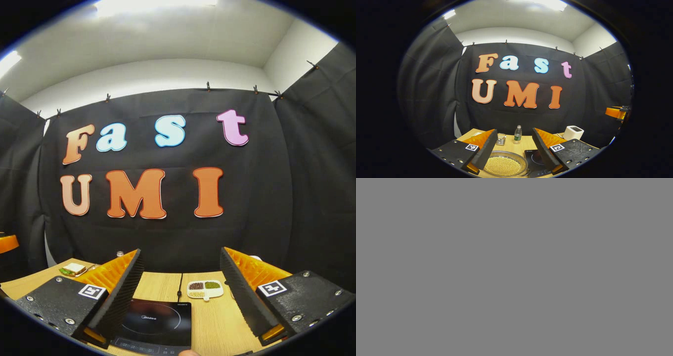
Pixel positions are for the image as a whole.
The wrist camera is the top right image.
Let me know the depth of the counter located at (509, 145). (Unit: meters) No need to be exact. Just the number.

0.53

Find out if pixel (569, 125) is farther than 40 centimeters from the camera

yes

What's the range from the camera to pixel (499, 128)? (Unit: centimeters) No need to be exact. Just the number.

80

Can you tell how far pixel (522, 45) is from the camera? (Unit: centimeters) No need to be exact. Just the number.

85

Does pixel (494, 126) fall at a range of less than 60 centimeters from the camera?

no

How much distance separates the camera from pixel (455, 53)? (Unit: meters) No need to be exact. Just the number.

0.75

